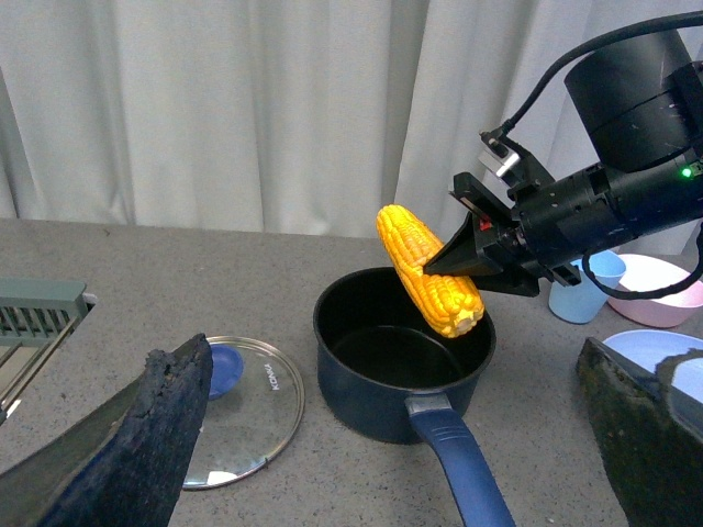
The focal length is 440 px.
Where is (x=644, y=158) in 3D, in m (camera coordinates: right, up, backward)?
(0.164, 0.063, -0.243)

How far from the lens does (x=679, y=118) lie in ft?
0.758

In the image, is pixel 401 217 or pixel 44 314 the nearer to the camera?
pixel 401 217

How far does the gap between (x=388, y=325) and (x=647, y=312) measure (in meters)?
0.334

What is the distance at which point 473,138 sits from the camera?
2.056 ft

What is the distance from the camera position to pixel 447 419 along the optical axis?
1.016 ft

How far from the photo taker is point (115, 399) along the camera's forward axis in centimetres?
7.5

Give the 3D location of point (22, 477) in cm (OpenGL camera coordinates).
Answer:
(-4.5, -2.8, -6.0)

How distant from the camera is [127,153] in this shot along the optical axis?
64.3cm

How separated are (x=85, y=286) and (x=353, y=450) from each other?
41.1 cm

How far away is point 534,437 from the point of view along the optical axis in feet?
1.353

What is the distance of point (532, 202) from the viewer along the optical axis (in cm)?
29.1

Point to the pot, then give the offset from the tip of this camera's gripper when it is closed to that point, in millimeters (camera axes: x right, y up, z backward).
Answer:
[374, 395], offset (8, -82, -251)

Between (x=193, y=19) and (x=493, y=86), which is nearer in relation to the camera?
(x=193, y=19)

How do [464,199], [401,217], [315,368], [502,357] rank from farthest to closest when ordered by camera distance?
[502,357]
[315,368]
[401,217]
[464,199]

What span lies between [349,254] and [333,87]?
0.770ft

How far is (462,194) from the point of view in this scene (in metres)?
0.307

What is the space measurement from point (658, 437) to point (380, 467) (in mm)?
333
